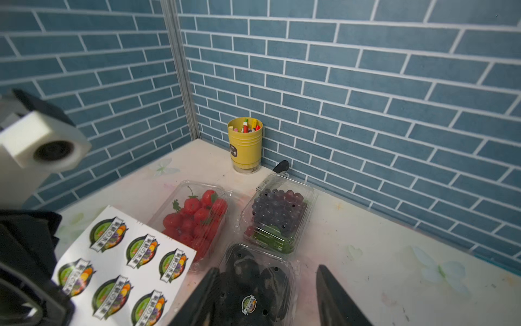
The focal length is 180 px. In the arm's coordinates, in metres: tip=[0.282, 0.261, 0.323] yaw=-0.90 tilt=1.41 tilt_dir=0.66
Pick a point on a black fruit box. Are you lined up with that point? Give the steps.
Black fruit box: at (253, 282)
Spot straight below the gripper: below the image
Gap right in the image ≈ -0.005 m
Gap up in the image ≈ 0.105 m
Image right, in the arm's axes = (cos(yaw), sin(yaw)) = (cos(-0.90), sin(-0.90)) = (0.622, -0.783)
Image up, in the arm's axes = (-sin(yaw), cos(yaw)) = (0.783, 0.622)
Move = gap right × image right + gap up × image up = -0.005 × (0.622, -0.783) + 0.105 × (0.783, 0.622) = (0.079, 0.069) m
Target = tip + move = (0.282, 0.261) + (0.079, 0.069) = (0.361, 0.330) m
Distance to move = √(0.079² + 0.069²) = 0.105 m
Lined up (within 0.02 m)? 0.105 ≥ 0.02, so no
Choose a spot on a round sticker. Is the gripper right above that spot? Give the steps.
Round sticker: at (250, 304)
Spot straight below the gripper: below the image
Gap right in the image ≈ -0.009 m
Gap up in the image ≈ 0.071 m
Image right, in the arm's axes = (cos(yaw), sin(yaw)) = (cos(-0.90), sin(-0.90)) = (0.622, -0.783)
Image up, in the arm's axes = (-sin(yaw), cos(yaw)) = (0.783, 0.622)
Move = gap right × image right + gap up × image up = -0.009 × (0.622, -0.783) + 0.071 × (0.783, 0.622) = (0.050, 0.051) m
Target = tip + move = (0.282, 0.261) + (0.050, 0.051) = (0.332, 0.312) m
Distance to move = √(0.050² + 0.051²) = 0.071 m
Lined up (within 0.02 m)? 0.071 ≥ 0.02, so no
